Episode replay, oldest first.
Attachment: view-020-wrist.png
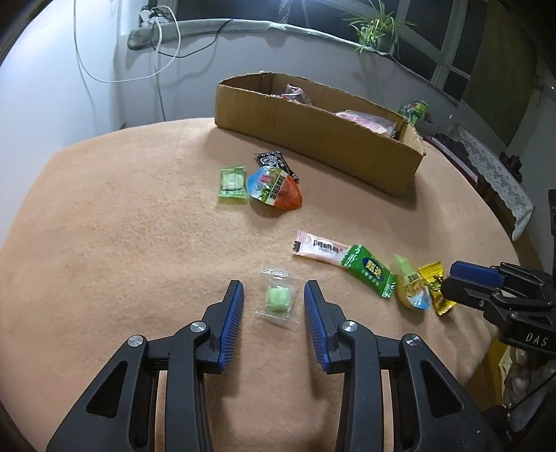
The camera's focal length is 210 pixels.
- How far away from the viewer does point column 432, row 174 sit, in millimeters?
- about 296 mm
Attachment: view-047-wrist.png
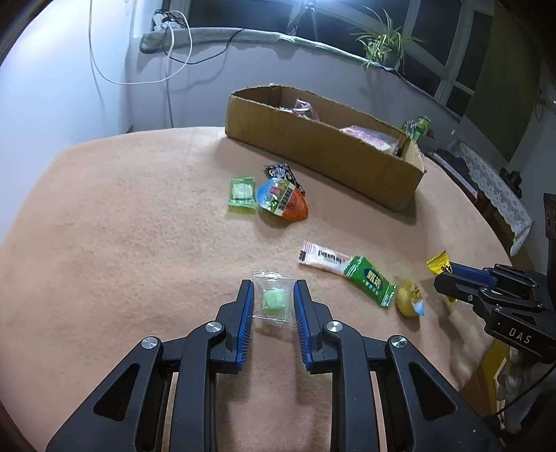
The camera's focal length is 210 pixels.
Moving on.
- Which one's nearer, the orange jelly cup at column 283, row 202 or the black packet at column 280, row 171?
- the orange jelly cup
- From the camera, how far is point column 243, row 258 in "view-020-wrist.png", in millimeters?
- about 142 mm
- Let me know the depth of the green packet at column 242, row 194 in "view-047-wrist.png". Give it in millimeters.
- about 190 mm
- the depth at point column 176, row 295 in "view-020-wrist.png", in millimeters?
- about 117 mm
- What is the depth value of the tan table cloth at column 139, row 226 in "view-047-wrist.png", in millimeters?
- about 150 mm
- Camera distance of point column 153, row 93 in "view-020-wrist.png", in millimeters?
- about 494 mm
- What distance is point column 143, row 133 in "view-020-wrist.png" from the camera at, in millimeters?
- about 230 mm
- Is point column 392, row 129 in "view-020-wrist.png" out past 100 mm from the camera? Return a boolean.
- true
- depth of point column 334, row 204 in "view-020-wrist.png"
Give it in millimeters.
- about 192 mm
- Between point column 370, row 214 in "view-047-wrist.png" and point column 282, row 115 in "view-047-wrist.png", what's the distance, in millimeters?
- about 145 mm
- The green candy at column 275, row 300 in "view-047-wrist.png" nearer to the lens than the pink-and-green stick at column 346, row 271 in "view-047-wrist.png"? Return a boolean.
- true
